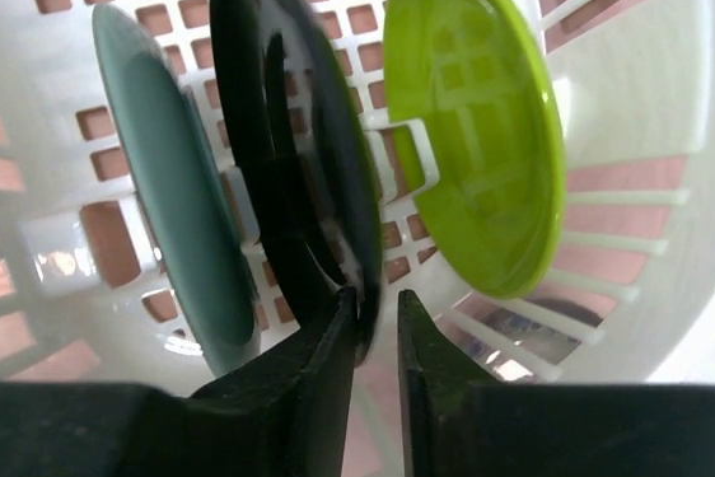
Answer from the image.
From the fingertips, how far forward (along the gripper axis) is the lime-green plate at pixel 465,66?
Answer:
10.7 cm
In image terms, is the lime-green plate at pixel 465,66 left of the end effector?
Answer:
no
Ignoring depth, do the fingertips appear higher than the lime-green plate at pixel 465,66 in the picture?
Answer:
no
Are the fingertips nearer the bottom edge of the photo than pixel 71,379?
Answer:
no
